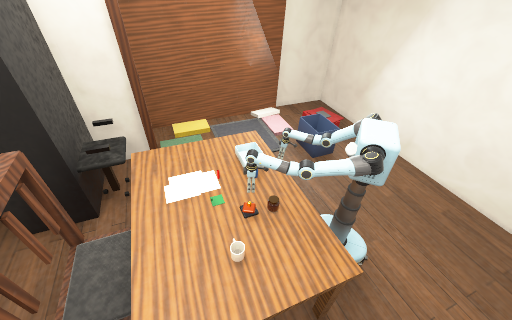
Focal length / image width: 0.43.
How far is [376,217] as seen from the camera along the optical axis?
2.544 m

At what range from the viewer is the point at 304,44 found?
13.225 ft

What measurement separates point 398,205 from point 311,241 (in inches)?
70.92

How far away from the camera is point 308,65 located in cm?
431.1

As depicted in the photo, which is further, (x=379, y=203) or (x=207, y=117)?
(x=207, y=117)

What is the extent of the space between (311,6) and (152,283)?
420.5cm

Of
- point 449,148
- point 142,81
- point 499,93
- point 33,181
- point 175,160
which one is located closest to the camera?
point 33,181

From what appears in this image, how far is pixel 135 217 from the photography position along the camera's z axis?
5.046ft

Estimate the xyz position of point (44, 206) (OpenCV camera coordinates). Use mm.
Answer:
(-1275, 280, 1399)

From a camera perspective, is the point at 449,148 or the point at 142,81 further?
the point at 142,81

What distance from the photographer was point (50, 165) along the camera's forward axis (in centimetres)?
190.9

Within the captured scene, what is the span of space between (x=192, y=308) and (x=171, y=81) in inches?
123.64

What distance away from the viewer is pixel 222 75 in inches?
145.58

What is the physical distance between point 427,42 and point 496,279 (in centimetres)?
258.0

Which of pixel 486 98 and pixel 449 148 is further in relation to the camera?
pixel 449 148

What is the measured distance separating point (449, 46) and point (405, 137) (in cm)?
118.8

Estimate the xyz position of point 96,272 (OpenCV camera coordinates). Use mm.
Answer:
(-1024, 722, 1491)

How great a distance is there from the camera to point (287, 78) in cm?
430.3

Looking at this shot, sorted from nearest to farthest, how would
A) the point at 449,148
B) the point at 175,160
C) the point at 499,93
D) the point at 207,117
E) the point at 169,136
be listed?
the point at 175,160 → the point at 499,93 → the point at 449,148 → the point at 169,136 → the point at 207,117

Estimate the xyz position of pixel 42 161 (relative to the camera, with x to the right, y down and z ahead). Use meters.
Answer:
(-1.717, 0.012, 1.867)

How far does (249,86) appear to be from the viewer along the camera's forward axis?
3.993m

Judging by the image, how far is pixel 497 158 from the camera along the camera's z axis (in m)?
2.416

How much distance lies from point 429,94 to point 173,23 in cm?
338.7
